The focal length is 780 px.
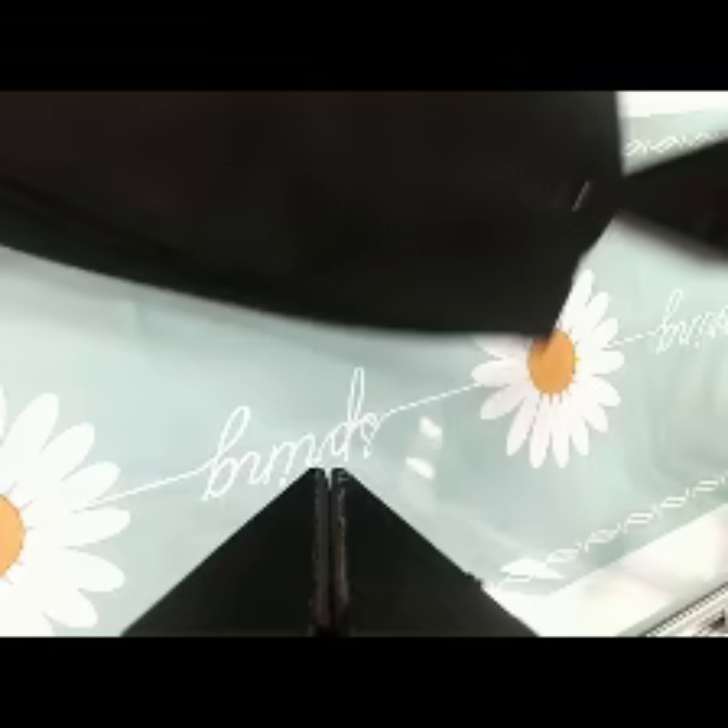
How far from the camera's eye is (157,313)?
33.0 centimetres

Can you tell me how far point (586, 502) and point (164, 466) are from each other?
0.863 ft

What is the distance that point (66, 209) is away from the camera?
311 mm

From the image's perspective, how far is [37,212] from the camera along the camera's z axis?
30.5cm

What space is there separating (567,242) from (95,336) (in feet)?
0.906

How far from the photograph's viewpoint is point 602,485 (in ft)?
1.555

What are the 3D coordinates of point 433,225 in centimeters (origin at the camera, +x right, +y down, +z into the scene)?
(4.9, -7.8, 40.5)

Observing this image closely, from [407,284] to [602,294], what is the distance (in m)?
0.144

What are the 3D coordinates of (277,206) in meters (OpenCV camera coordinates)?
(-0.028, -0.078, 0.359)

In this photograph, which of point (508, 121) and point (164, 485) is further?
point (508, 121)

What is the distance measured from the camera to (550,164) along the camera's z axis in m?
0.447

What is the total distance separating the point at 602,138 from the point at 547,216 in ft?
0.225

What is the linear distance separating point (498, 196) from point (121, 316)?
219 millimetres

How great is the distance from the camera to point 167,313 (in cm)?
33.3

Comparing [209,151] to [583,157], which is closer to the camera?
[209,151]

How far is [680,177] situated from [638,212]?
31 mm

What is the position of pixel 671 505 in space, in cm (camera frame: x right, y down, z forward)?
(21.6, 8.4, 50.8)

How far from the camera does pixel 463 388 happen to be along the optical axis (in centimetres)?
41.7

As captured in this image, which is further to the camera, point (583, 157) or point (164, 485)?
point (583, 157)

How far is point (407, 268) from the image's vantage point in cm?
39.7

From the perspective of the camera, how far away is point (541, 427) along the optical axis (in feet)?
1.467
